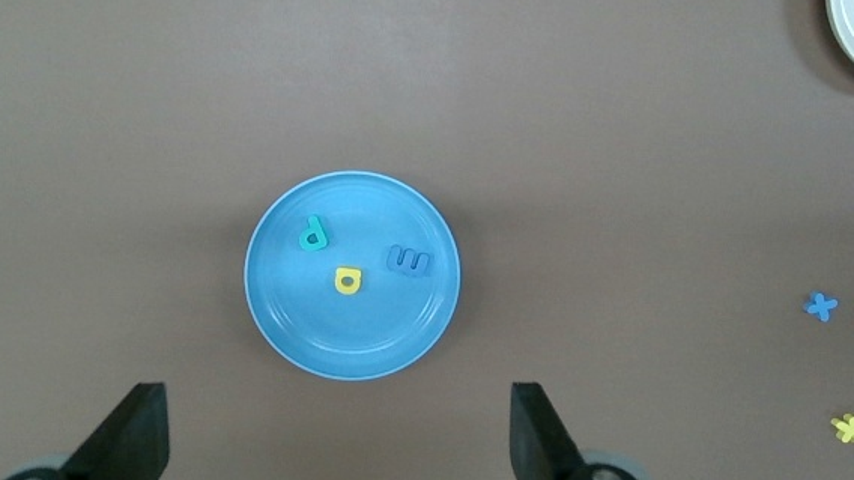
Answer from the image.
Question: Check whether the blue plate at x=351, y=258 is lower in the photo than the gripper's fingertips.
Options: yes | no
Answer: no

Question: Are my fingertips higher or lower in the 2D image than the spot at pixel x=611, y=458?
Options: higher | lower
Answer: higher

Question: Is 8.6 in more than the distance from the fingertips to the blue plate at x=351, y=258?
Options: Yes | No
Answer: No

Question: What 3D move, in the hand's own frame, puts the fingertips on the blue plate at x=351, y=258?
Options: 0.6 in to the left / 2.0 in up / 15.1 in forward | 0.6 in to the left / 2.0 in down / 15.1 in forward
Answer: 0.6 in to the left / 2.0 in down / 15.1 in forward

